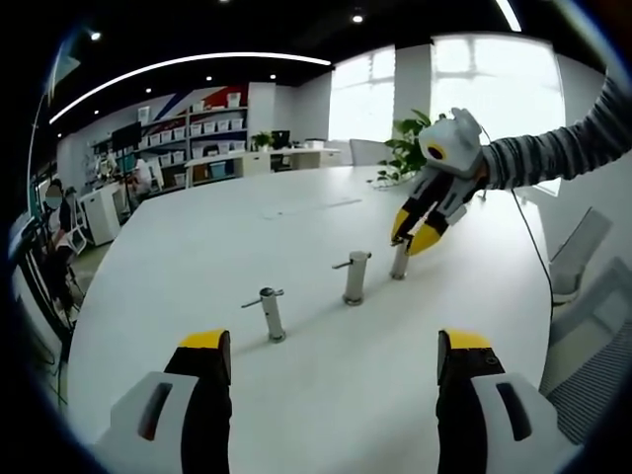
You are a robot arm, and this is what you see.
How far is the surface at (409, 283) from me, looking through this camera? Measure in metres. 0.278 metres.
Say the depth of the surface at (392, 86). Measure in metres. 2.516 metres.
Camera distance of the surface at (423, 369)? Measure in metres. 0.159 metres.
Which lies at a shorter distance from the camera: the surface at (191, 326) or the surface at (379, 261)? The surface at (191, 326).
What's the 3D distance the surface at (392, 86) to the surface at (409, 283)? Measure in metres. 3.472 metres.
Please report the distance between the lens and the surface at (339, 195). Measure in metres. 0.664 metres.
